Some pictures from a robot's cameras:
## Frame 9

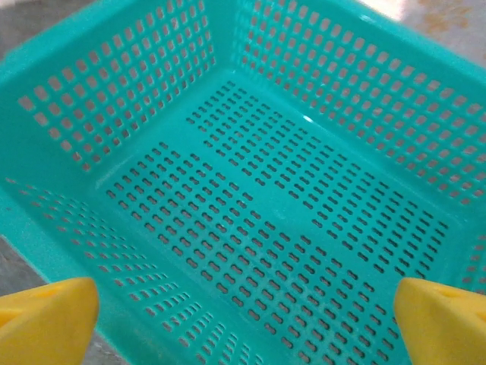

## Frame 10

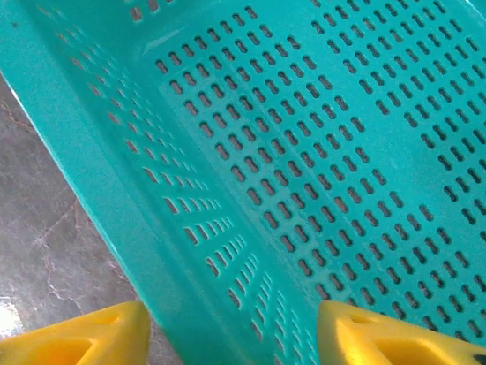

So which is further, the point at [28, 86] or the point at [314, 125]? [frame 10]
point at [314, 125]
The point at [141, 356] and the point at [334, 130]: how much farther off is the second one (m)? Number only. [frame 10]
0.109
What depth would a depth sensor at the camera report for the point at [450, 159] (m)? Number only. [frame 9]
0.237
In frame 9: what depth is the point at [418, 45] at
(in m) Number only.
0.203
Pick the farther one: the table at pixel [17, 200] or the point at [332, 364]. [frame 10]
table at pixel [17, 200]
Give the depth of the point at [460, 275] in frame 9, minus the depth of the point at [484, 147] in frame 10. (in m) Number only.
0.039
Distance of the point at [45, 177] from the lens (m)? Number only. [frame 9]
0.201
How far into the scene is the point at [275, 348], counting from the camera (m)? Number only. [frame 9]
0.211
